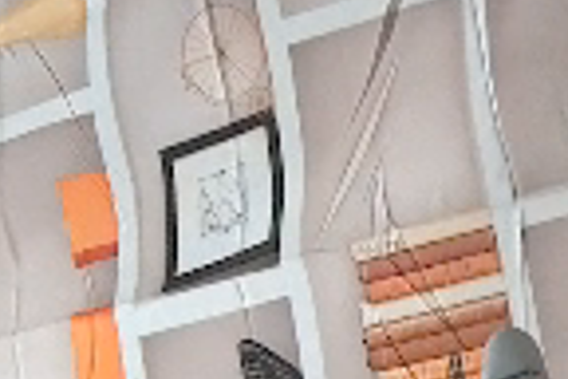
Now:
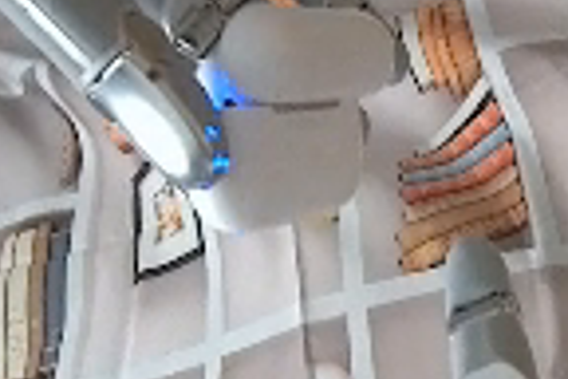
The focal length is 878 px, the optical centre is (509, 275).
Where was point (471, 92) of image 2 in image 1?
out of view
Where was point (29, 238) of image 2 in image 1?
out of view
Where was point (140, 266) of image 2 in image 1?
out of view
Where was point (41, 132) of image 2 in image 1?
out of view
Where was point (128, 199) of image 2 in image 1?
out of view
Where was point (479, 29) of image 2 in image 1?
out of view
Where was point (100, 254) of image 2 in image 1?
out of view
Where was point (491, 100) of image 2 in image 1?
out of view
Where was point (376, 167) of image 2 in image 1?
out of view
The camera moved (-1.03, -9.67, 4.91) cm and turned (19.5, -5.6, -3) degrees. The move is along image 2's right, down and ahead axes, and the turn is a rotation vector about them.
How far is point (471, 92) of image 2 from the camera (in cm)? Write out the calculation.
In image 1: out of view, so can't triangulate
Estimated depth ≈ 75.7 cm
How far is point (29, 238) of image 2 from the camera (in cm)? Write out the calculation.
In image 1: out of view, so can't triangulate
Estimated depth ≈ 85.4 cm
